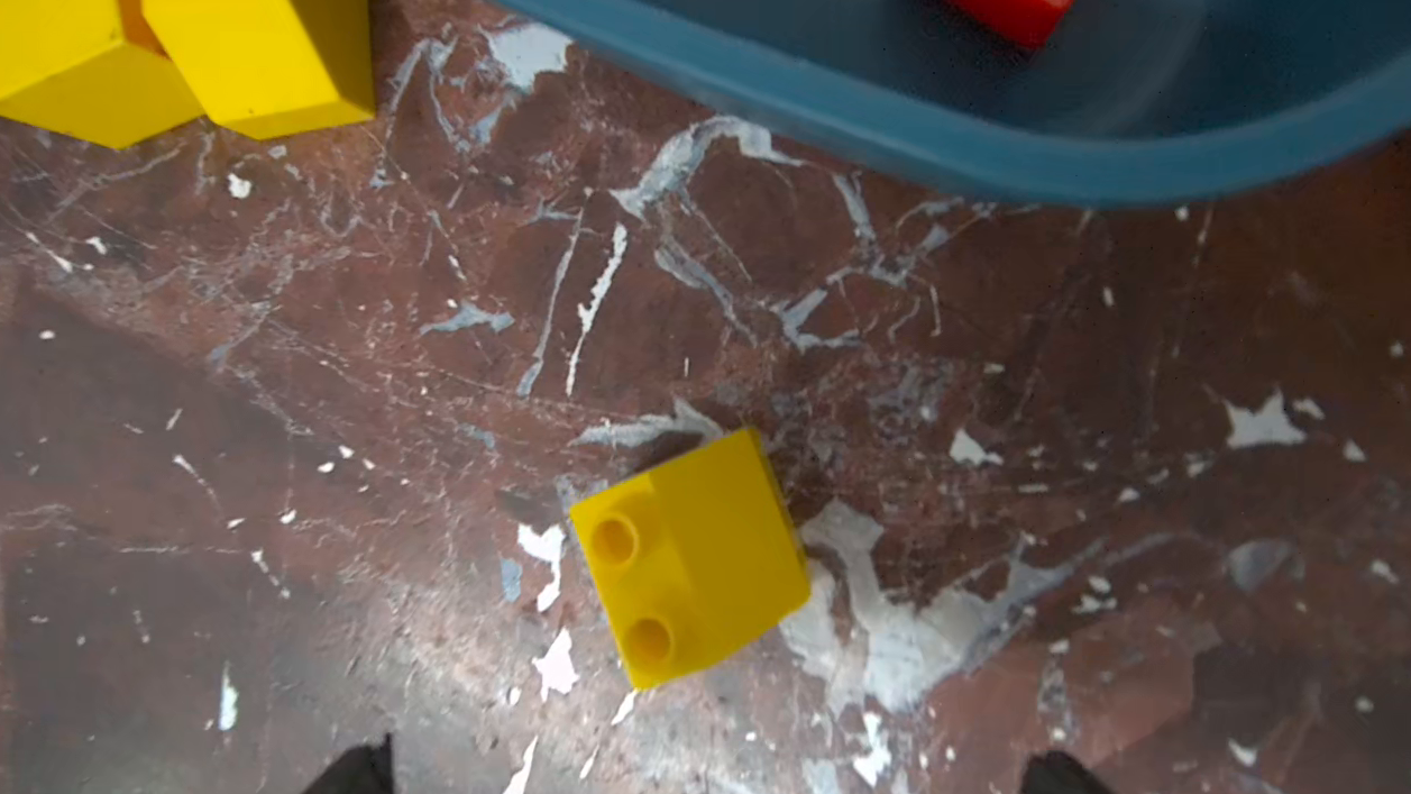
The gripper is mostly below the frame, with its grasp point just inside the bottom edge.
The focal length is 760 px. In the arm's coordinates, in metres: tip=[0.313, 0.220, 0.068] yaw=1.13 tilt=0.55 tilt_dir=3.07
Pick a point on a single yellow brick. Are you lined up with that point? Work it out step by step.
Single yellow brick: pixel (692, 562)
Where the gripper would land: (763, 635)
Gap right in the image ≈ -0.008 m
Gap up in the image ≈ 0.019 m
Image right, in the arm's axes = (cos(yaw), sin(yaw)) = (cos(1.13), sin(1.13)) = (0.427, 0.904)
Image up, in the arm's axes = (-sin(yaw), cos(yaw)) = (-0.904, 0.427)
Move = gap right × image right + gap up × image up = -0.008 × (0.427, 0.904) + 0.019 × (-0.904, 0.427) = (-0.021, 0.001) m
Target = tip + move = (0.313, 0.220) + (-0.021, 0.001) = (0.292, 0.221) m
Length of the move = √((-0.021)² + 0.001²) = 0.021 m
Lined up (within 0.02 m)? 0.021 ≥ 0.02, so no
